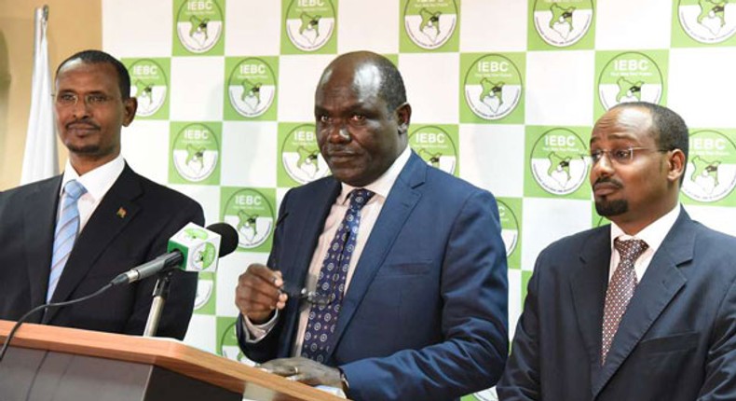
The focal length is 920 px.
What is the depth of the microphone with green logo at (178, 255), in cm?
210.5
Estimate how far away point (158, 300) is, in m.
2.084
